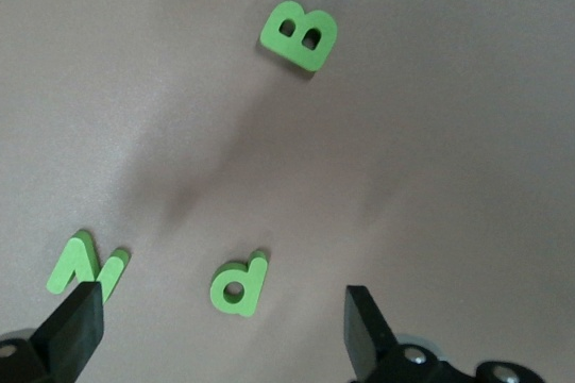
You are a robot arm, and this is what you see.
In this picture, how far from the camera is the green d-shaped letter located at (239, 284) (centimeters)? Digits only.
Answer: 20.9
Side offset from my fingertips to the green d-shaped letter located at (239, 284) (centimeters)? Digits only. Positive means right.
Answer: 0.5
